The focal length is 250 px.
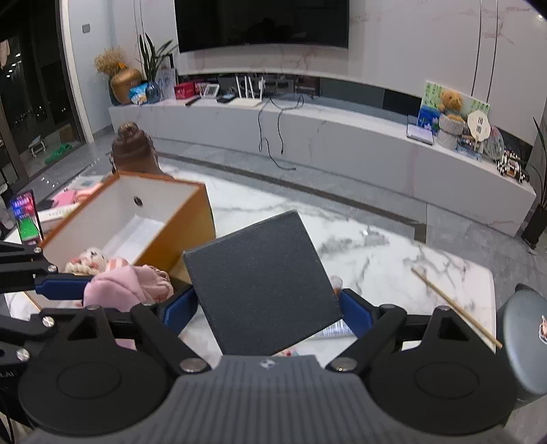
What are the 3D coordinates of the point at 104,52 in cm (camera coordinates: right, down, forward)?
(-160.0, -173.9, 164.4)

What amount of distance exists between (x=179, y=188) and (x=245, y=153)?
4.130 ft

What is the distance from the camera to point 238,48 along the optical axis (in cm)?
136.9

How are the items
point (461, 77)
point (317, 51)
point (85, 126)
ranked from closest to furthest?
1. point (461, 77)
2. point (317, 51)
3. point (85, 126)

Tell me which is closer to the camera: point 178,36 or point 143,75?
point 178,36

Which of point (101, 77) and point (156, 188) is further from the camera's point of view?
point (101, 77)

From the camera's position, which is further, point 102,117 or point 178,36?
point 102,117

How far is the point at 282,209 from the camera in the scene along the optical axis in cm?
51.2

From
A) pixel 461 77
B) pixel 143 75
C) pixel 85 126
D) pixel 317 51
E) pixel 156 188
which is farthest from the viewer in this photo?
pixel 85 126

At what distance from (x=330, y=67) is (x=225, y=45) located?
681mm

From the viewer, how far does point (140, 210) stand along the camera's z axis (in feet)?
1.603

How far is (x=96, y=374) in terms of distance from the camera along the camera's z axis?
1.74 inches

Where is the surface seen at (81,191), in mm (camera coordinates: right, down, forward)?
(-499, -104, 544)

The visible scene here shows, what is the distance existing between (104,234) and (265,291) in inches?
17.67

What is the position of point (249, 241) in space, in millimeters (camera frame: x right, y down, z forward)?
(-10, 5, 128)

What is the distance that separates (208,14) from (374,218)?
1.589m

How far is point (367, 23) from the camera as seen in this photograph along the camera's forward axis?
0.938 m

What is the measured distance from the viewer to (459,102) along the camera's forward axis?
892 millimetres

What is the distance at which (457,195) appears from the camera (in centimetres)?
104.7

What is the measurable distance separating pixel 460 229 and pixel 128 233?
1363mm

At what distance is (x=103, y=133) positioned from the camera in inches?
87.34

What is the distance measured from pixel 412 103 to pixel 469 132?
0.362 metres

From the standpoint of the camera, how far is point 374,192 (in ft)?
4.088
